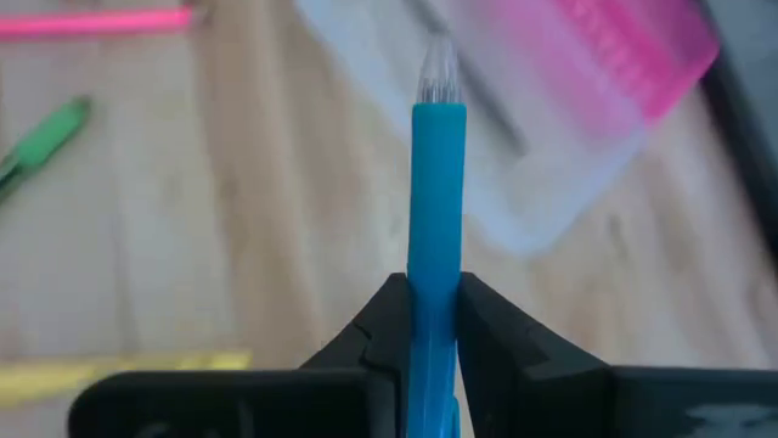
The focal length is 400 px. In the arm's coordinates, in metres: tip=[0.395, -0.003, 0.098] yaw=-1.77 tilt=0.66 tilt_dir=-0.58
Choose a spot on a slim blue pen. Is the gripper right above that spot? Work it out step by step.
Slim blue pen: pixel (434, 194)
Going straight down, the gripper lands at: (351, 304)
Error right in the picture ≈ -0.006 m (as if seen from straight overhead; perspective puts the point's pixel right of the landing spot)
Error up in the picture ≈ 0.020 m
Picture right, in the arm's axes = (cos(yaw), sin(yaw)) = (cos(-1.77), sin(-1.77)) = (-0.198, -0.980)
Picture up, in the arm's axes = (-sin(yaw), cos(yaw)) = (0.980, -0.198)
Move = error right × picture right + error up × picture up = -0.006 × (-0.198, -0.980) + 0.020 × (0.980, -0.198) = (0.021, 0.002) m
Target = tip + move = (0.395, -0.003) + (0.021, 0.002) = (0.416, -0.001) m
Length of the move = √(0.021² + 0.002²) = 0.021 m
Lined up (within 0.02 m)? 0.021 ≥ 0.02, so no
